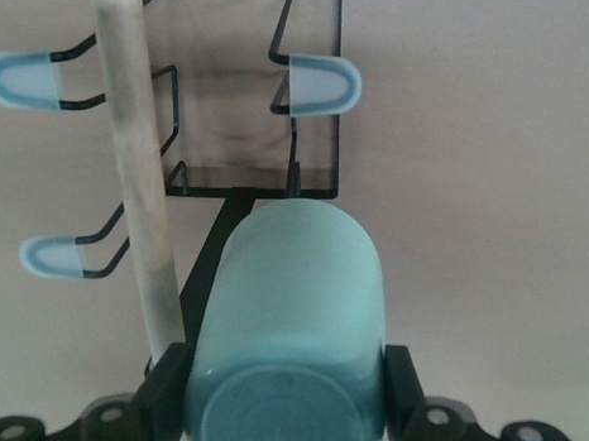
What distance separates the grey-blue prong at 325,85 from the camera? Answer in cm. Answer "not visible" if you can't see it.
Estimated at 16.0 cm.

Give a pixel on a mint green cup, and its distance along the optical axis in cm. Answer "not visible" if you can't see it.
290,327, 13.2 cm

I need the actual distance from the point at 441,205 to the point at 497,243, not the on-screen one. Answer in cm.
5.4 cm or so.

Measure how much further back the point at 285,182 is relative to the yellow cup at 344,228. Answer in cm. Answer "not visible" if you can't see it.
not visible

